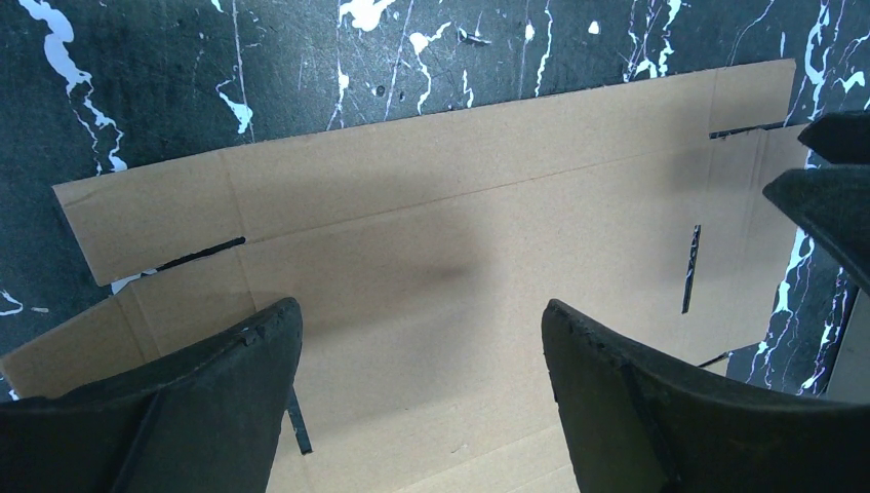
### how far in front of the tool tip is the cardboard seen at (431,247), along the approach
0.023 m

